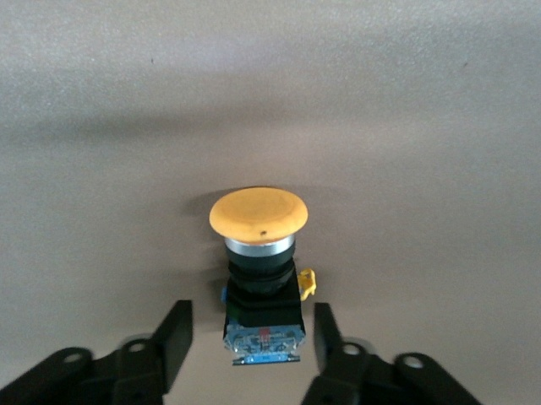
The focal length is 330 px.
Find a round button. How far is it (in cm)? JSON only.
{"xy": [256, 215], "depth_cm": 12.2}
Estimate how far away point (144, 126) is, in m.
0.133
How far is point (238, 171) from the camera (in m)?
0.142
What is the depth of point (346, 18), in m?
0.120
